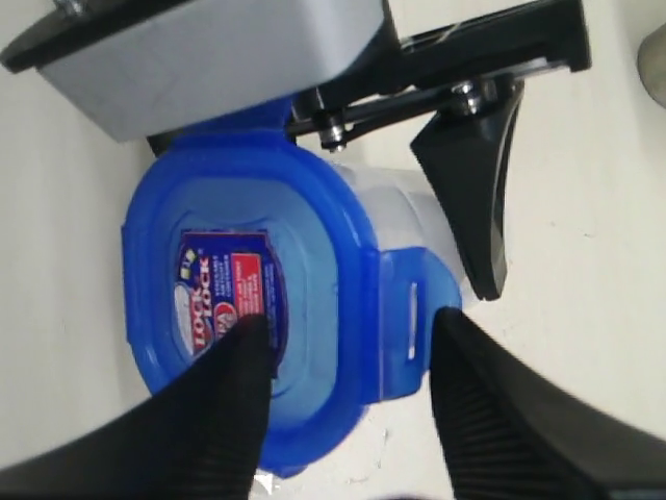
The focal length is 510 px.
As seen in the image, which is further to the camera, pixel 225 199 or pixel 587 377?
pixel 587 377

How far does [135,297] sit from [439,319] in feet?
0.275

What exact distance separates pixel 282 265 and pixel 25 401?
6.95 inches

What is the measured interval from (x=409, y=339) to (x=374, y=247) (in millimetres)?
25

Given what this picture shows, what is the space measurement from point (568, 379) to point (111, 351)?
0.825 ft

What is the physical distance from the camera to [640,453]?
6.1cm

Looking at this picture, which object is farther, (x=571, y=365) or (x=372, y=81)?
(x=571, y=365)

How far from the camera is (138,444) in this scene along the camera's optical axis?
64 mm

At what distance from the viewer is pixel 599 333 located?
0.314 metres

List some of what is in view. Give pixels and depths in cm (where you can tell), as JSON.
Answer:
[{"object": "clear container", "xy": [401, 214]}, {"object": "blue lid", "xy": [311, 271], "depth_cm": 11.6}]

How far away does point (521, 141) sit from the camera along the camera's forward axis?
12.47 inches

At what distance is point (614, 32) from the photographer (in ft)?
1.147

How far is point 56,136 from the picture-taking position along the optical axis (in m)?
0.244

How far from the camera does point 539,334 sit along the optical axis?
0.303 m

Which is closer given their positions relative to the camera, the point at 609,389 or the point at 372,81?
the point at 372,81

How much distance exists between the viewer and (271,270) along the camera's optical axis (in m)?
0.120

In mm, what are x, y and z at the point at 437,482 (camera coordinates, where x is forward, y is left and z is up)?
(275, -56, -134)

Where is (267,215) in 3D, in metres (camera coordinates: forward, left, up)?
(0.120, 0.015, 0.004)
